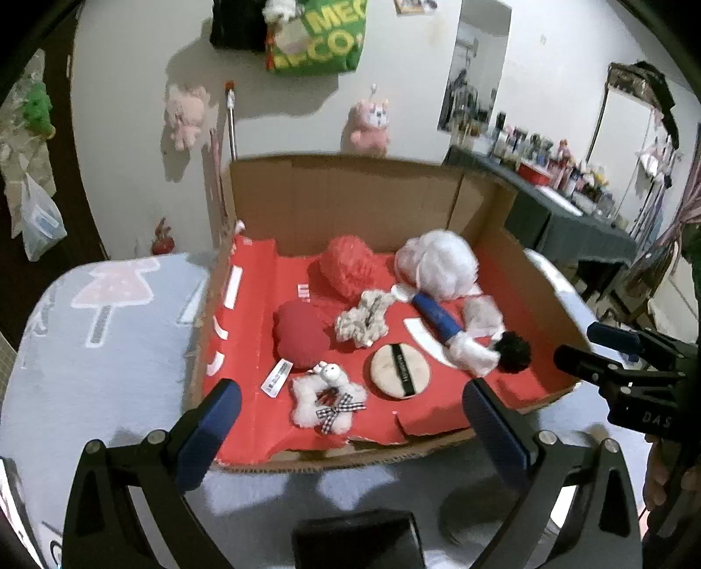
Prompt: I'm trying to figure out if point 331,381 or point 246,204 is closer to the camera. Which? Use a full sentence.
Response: Of point 331,381 and point 246,204, the shallower in depth is point 331,381.

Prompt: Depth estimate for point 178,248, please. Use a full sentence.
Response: The depth of point 178,248 is 1166 mm.

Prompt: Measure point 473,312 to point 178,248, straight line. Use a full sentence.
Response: The straight-line distance between point 473,312 and point 178,248 is 1390 mm.

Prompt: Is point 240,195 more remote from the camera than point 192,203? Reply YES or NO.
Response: NO.

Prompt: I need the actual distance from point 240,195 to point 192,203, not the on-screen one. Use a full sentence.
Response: Point 240,195 and point 192,203 sit about 1032 mm from each other.

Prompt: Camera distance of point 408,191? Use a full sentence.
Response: The distance between the lens and point 408,191 is 306 mm.

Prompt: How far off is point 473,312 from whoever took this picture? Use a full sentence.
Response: Relative to the camera, point 473,312 sits at a depth of 291 mm.

